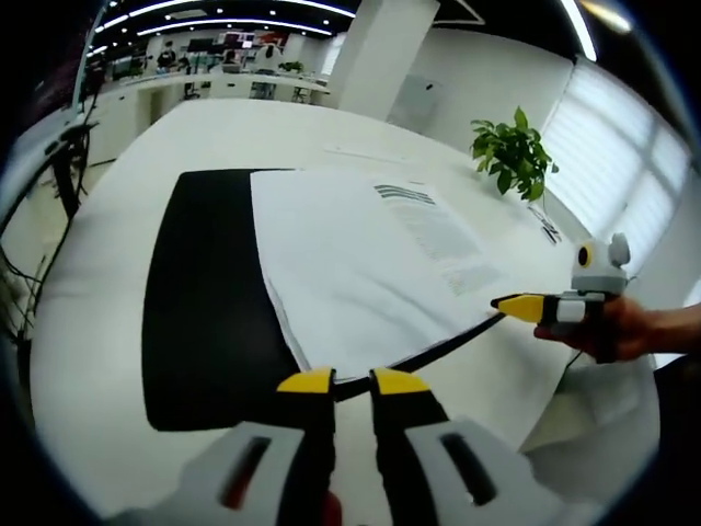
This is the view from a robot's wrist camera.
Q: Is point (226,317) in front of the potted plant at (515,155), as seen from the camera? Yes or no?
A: Yes.
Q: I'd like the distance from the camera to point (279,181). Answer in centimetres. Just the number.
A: 29.8
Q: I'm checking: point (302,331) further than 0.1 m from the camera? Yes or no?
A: Yes.
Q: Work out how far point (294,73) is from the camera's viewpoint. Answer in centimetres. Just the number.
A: 359.8
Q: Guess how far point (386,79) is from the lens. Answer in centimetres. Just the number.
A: 219.0
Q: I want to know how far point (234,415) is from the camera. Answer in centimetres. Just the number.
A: 10.9
